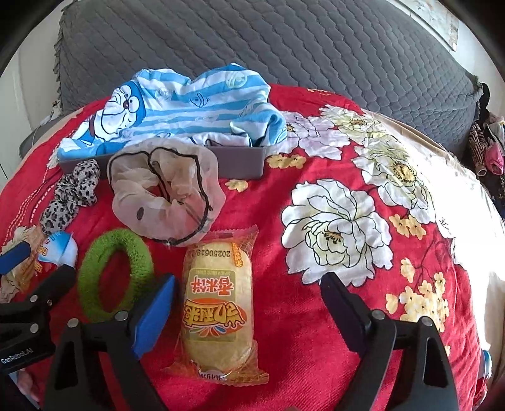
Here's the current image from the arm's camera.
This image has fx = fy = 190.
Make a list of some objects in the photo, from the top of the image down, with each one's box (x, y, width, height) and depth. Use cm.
- blue striped cloth: [58, 64, 229, 97]; 29.6 cm
- beige organza scrunchie: [107, 138, 118, 108]; 14.1 cm
- gray plastic box: [59, 146, 207, 34]; 17.7 cm
- packaged rice cracker: [169, 226, 100, 160]; 8.1 cm
- green fuzzy hair tie: [77, 229, 77, 93]; 11.6 cm

